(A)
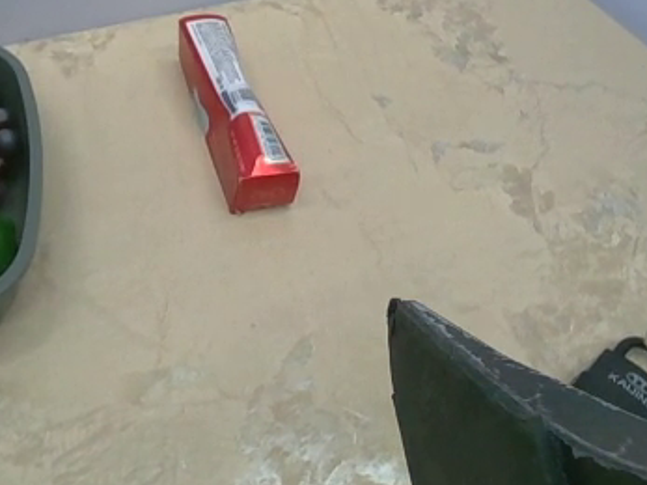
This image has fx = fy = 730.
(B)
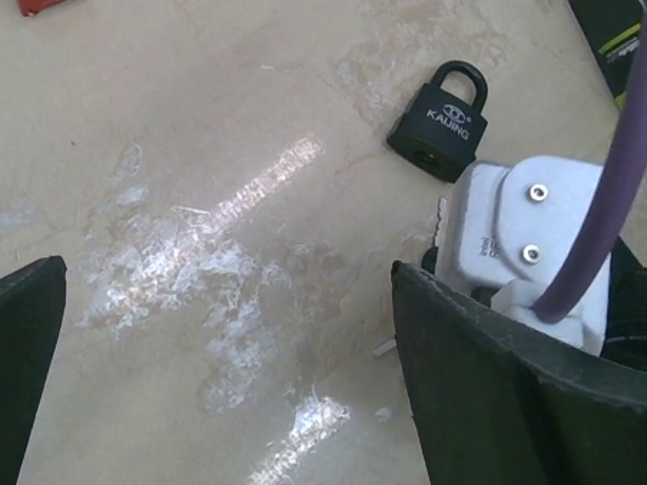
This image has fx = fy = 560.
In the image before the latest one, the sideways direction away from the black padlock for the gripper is left.
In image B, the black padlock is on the right.
